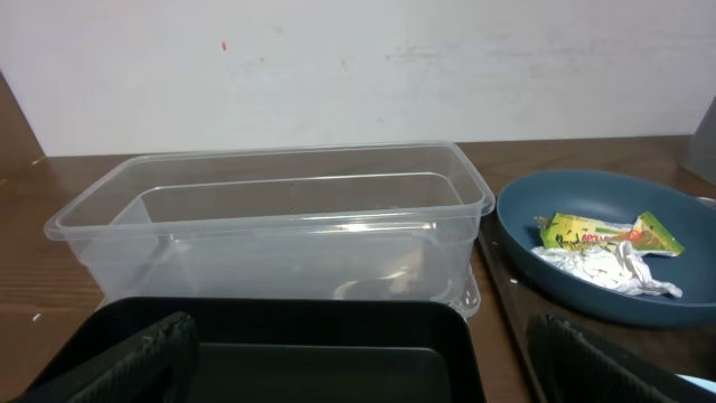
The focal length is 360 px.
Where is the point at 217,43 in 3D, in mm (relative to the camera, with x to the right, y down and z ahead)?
(-212, -235, 534)

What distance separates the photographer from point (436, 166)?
362mm

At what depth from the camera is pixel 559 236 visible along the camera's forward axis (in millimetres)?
348

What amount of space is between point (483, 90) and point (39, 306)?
2.006ft

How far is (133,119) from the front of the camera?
1.951 feet

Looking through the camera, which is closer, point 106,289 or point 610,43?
point 106,289

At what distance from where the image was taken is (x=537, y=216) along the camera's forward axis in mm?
399

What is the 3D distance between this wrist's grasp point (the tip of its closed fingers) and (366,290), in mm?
197

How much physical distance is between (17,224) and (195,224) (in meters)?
0.38

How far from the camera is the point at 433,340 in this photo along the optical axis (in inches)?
10.73

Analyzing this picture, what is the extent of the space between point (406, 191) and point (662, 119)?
1.698ft

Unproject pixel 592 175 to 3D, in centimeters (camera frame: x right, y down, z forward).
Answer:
(25.7, -3.0, 40.0)

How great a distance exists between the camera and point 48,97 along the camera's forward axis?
57.7cm

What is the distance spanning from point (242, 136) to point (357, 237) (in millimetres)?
426

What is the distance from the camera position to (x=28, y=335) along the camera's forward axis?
12.05 inches

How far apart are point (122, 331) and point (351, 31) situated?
1.513 ft

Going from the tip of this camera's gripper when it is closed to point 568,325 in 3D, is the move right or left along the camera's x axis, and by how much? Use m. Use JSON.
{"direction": "right", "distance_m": 0.048}

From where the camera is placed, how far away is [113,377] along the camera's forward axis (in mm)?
64

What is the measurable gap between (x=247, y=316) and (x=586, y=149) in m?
0.56

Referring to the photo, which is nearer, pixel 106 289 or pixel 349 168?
pixel 106 289

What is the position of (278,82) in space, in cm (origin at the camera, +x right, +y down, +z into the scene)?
(-12.9, -18.7, 56.4)

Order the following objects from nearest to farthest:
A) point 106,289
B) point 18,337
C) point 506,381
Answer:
point 506,381 < point 106,289 < point 18,337

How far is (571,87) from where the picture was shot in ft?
1.87

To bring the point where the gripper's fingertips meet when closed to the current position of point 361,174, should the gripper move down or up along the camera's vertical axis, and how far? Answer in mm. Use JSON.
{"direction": "up", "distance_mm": 62}

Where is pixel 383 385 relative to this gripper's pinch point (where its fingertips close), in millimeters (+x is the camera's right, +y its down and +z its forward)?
(17, 95, 158)

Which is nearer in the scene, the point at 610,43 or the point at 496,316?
the point at 496,316

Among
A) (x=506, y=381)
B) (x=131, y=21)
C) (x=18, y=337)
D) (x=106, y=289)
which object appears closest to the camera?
(x=506, y=381)
